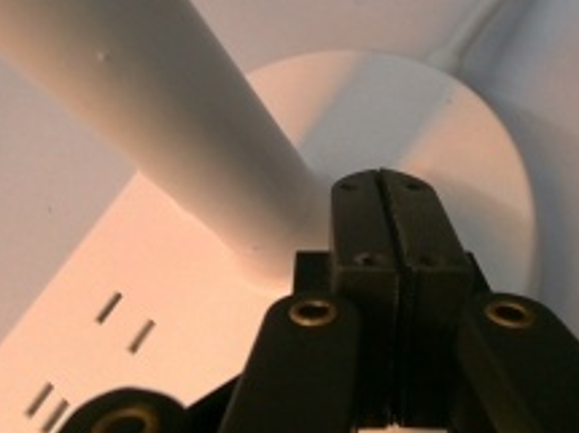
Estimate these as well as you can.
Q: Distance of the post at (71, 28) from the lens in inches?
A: 2.5
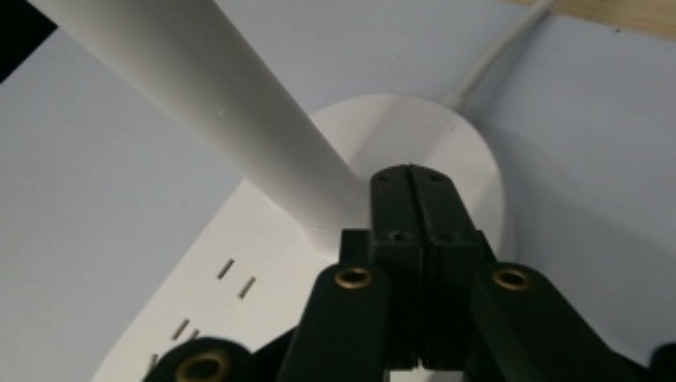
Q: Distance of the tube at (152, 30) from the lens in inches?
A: 3.1
